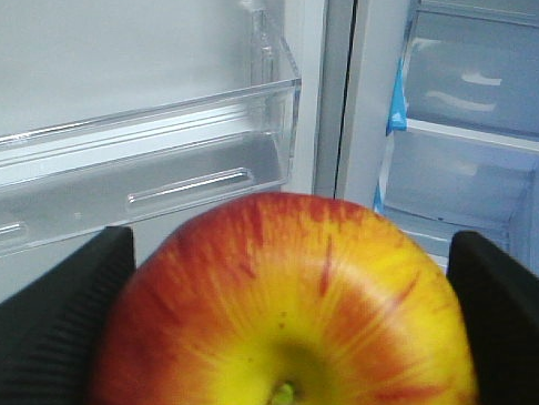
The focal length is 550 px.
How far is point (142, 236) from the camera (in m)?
0.437
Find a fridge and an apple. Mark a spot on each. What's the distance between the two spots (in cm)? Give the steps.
Fridge: at (420, 52), depth ≈ 98.3 cm
Apple: at (285, 304), depth ≈ 9.2 cm
Difference in the image plane ≈ 28.3 cm
Depth difference = 98.3 - 9.2 = 89.1 cm
Total distance = √(difference in the image plane² + depth difference²) = √(28.3² + 89.1²) = 93.5 cm
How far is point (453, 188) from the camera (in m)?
1.158
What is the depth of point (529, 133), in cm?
102.5
